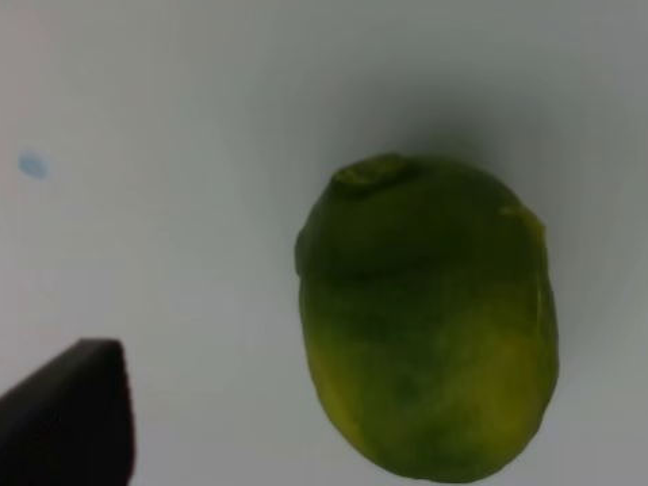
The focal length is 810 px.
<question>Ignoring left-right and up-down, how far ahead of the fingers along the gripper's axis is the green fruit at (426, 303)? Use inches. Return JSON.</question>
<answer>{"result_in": 2.0}</answer>
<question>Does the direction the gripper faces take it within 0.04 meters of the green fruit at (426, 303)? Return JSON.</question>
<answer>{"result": true}</answer>
